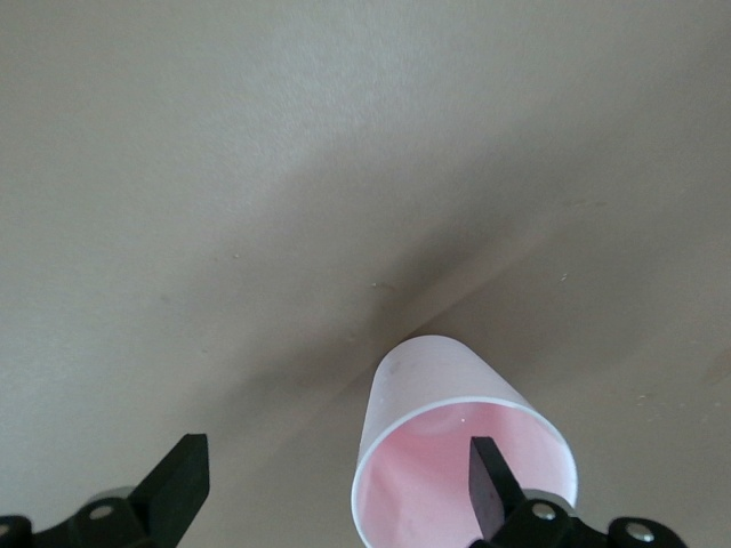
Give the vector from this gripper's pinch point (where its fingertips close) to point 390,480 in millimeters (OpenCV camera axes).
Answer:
(19, 23, 23)

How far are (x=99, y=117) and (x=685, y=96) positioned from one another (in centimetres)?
26.2

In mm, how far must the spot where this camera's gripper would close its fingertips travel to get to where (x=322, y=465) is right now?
83

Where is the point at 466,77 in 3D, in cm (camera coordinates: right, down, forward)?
(4.3, -8.9, 19.4)

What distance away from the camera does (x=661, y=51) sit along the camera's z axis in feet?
0.64

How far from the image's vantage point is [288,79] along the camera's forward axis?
191 millimetres

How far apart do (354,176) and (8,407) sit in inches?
8.24

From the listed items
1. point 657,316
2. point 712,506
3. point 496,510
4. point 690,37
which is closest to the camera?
point 496,510

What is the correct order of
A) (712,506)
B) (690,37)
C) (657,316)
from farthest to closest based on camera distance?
1. (712,506)
2. (657,316)
3. (690,37)

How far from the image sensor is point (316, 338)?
8.66 inches

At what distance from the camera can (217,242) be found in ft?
0.68

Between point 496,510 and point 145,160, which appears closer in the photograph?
point 496,510

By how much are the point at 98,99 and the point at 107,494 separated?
0.630 feet

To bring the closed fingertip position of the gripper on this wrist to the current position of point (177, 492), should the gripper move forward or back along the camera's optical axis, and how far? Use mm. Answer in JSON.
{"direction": "back", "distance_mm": 39}

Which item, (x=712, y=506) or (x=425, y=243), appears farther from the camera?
(x=712, y=506)

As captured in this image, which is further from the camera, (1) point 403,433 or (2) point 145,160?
(1) point 403,433

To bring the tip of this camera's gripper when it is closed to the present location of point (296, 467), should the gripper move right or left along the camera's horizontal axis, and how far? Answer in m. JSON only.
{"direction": "left", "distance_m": 0.029}

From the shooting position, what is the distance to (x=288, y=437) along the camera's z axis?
23.3 centimetres

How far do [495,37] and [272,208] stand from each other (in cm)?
12.4

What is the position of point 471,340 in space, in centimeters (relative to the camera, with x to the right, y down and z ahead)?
(5.2, 3.1, 22.4)

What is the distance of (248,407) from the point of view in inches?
8.95

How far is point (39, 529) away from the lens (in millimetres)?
240

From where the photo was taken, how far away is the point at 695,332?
0.23 metres

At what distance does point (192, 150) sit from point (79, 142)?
0.05m

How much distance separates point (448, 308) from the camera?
219 mm

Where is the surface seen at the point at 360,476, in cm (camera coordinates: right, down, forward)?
(-0.3, 6.5, 14.6)

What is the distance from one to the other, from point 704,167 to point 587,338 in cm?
9.7
